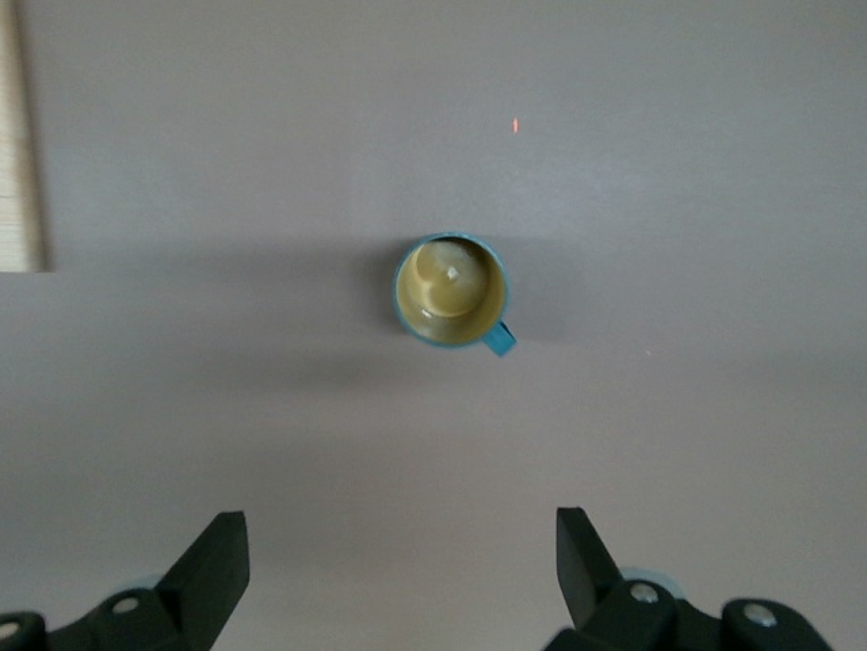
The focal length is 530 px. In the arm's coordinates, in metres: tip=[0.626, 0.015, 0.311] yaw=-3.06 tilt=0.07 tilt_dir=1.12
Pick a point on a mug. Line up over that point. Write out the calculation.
Mug: at (450, 288)
Spot straight below the gripper: (431, 341)
Error right in the image: about 0.015 m
Error up in the image: about 0.041 m
Image right, in the arm's axes = (cos(yaw), sin(yaw)) = (cos(-3.06), sin(-3.06)) = (-0.997, -0.082)
Image up, in the arm's axes = (-sin(yaw), cos(yaw)) = (0.082, -0.997)
Move = error right * image right + error up * image up = 0.015 * (-0.997, -0.082) + 0.041 * (0.082, -0.997) = (-0.012, -0.042) m
New position = tip + move = (0.626, 0.015) + (-0.012, -0.042) = (0.614, -0.027) m
Distance to move = sqrt((-0.012)^2 + (-0.042)^2) = 0.044 m
Lined up before the move (within 0.02 m)? 0.044 >= 0.02, so no
